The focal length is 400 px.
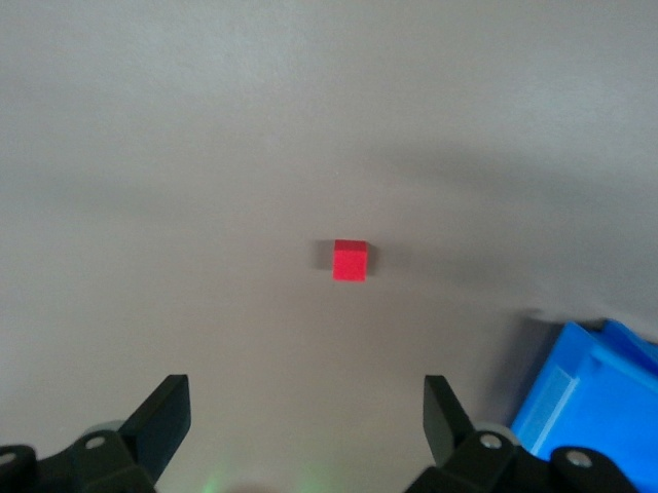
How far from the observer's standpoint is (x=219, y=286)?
468 millimetres

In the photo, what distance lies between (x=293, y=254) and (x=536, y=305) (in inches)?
11.15

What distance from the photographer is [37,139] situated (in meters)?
0.422

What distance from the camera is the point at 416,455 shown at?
536mm

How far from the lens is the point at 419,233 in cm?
43.5

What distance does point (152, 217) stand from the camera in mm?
444

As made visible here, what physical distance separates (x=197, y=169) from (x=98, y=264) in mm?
174

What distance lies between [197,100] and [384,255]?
0.253m

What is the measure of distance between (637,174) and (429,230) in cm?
21.4

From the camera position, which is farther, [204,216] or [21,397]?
[21,397]

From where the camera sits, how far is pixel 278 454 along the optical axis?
55.0 cm

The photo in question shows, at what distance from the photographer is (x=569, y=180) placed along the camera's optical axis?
406mm

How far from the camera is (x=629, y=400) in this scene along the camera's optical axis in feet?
1.574

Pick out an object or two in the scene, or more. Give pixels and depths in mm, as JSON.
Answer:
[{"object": "bin", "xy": [597, 401], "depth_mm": 483}, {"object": "red cube", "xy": [350, 260], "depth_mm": 415}]

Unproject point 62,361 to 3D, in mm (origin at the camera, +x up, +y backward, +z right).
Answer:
(-145, -518, -354)

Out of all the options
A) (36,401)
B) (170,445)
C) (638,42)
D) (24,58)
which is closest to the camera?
(170,445)

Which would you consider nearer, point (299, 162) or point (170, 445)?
point (170, 445)

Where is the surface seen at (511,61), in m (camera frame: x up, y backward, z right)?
(0.179, -0.372, 0.169)
